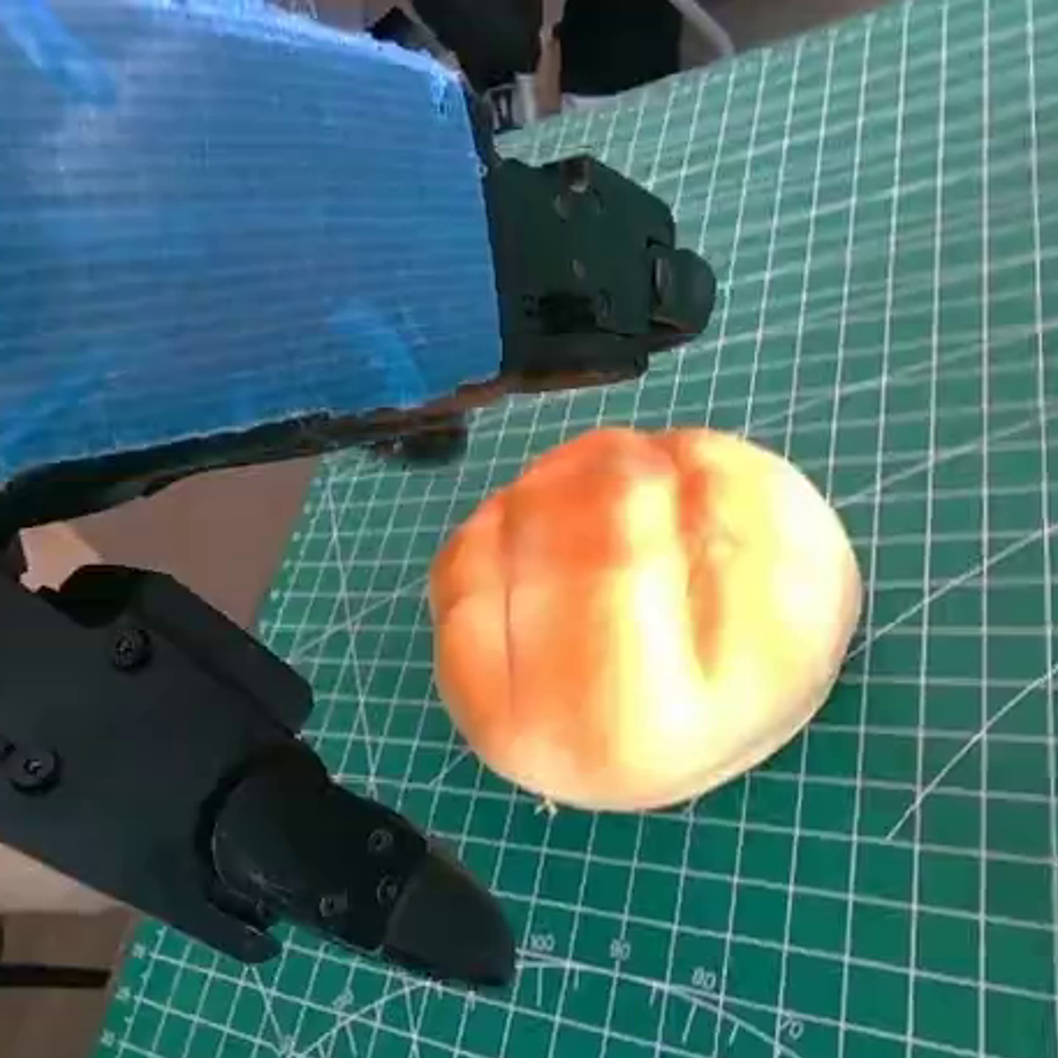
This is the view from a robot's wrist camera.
Query: Looking at the bread roll, how wide is it?
A) 0.13 m
B) 0.08 m
C) 0.23 m
D) 0.40 m
Result: B) 0.08 m
